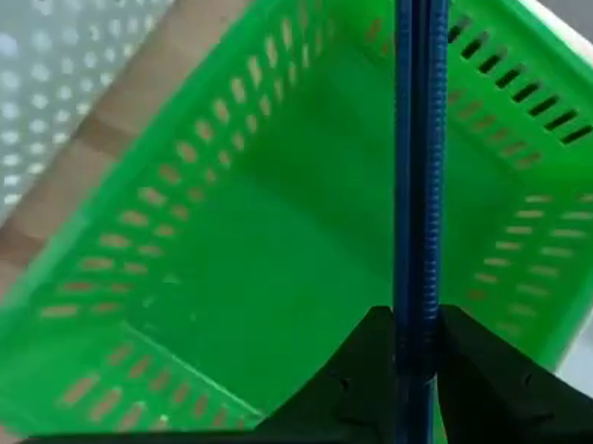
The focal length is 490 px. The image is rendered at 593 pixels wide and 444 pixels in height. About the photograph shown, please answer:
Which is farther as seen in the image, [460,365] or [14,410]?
[14,410]

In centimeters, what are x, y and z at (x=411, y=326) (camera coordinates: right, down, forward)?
(2.3, 2.1, 9.3)

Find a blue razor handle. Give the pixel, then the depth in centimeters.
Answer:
(420,168), 9.0 centimeters

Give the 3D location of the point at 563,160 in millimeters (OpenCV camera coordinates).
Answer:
(88, -20, 150)

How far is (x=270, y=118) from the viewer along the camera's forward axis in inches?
6.46

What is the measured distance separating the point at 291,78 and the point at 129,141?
0.06m

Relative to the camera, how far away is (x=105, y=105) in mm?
170

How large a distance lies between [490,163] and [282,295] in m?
0.09

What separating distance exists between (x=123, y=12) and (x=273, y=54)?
4.1 cm

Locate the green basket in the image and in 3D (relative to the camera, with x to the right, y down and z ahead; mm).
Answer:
(186, 292), at (-35, 23, 164)

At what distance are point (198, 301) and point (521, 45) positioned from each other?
0.12 meters

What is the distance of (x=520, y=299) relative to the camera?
0.454 ft

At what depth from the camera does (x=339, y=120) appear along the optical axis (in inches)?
6.69

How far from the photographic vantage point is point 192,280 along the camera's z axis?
6.48 inches

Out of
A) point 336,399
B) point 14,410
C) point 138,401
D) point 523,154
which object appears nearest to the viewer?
point 336,399

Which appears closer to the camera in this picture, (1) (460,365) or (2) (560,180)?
(1) (460,365)

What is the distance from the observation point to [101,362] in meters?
0.14

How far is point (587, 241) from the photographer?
12.9cm

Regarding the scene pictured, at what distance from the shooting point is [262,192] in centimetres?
16.8
